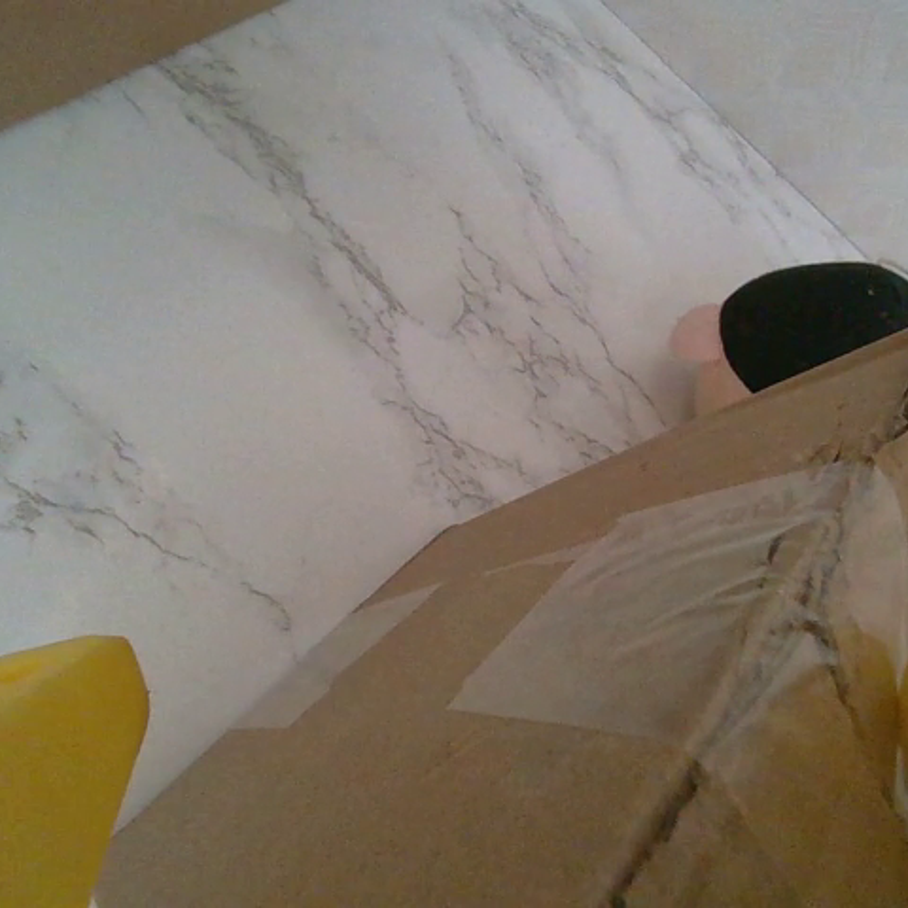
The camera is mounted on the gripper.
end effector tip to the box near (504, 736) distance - 0.011 m.
